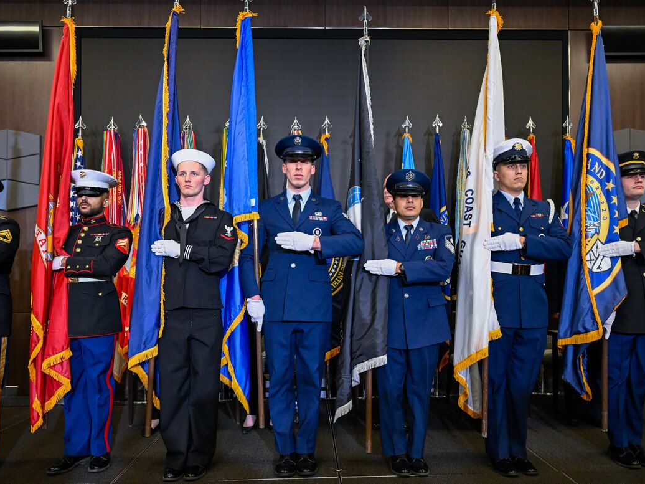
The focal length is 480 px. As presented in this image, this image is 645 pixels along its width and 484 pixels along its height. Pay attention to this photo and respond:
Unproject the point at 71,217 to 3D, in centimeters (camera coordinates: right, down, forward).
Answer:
(-205, -20, 396)

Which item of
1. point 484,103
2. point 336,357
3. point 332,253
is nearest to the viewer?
point 332,253

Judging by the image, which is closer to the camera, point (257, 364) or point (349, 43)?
point (257, 364)

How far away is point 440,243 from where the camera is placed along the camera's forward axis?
285 centimetres

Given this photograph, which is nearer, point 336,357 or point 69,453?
point 69,453

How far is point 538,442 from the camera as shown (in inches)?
133

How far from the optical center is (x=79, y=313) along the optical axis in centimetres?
286

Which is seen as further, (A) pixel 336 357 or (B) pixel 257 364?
(A) pixel 336 357

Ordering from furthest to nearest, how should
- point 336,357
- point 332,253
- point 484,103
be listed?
point 336,357 > point 484,103 > point 332,253

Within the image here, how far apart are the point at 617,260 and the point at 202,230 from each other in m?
2.62

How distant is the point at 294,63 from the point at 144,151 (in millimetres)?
1696

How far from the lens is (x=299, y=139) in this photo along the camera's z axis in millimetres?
2902

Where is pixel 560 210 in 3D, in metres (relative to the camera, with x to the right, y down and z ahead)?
(2.13, -0.28, 4.34)

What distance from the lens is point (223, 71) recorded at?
482 cm

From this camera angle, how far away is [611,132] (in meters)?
3.30

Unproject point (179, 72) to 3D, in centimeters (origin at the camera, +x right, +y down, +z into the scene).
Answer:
(-142, -168, 480)

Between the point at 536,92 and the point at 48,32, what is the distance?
4.85 meters

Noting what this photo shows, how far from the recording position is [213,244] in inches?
109

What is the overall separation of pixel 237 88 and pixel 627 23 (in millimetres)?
4136

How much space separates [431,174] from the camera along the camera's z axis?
4758 millimetres

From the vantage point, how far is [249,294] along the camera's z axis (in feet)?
9.05

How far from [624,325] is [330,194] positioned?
7.93ft

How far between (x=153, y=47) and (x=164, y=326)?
3247mm
